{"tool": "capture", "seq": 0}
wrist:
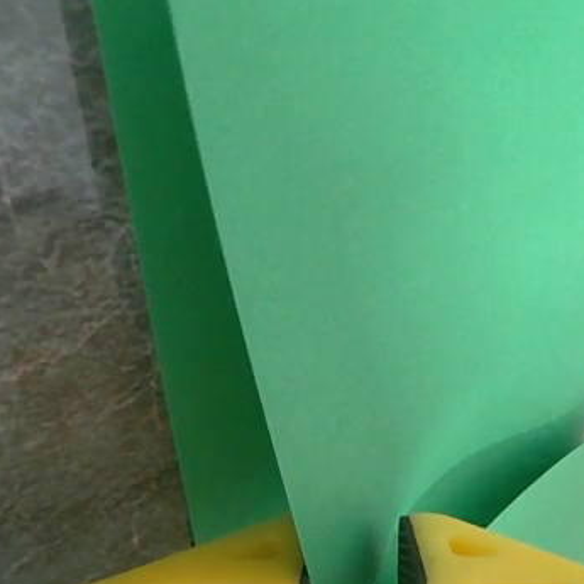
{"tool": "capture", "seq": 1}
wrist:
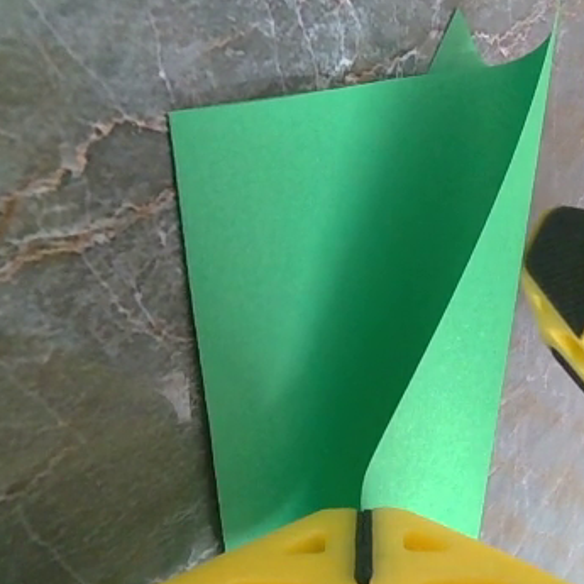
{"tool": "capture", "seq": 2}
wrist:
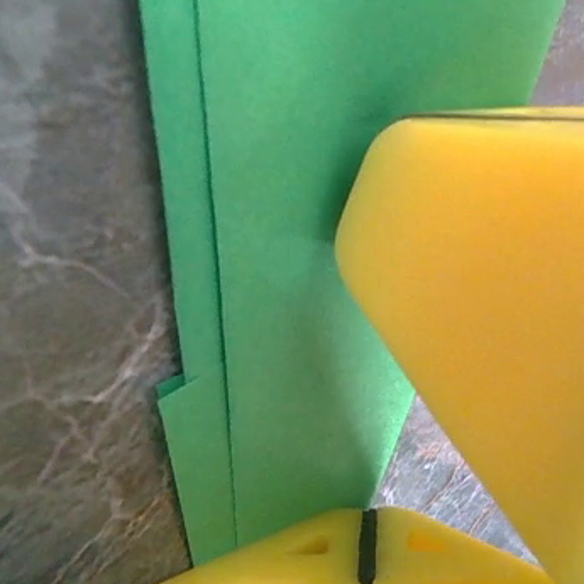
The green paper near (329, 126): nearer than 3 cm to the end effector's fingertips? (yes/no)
No
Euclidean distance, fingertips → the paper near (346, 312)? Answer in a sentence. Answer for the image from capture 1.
The paper near (346, 312) is located 3.3 cm from the end effector's fingertips.
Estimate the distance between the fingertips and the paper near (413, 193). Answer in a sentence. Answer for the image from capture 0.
The distance separating the paper near (413, 193) from the fingertips is 4.9 cm.
